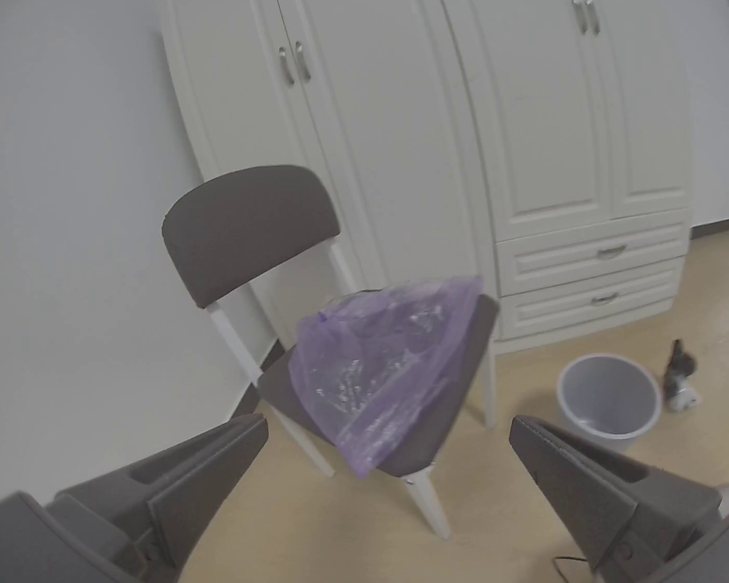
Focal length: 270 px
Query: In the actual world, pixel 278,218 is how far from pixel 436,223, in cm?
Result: The distance is about 41.5cm.
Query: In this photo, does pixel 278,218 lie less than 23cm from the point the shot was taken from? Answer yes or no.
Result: No
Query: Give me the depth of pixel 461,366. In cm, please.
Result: Estimated at 35.9cm.
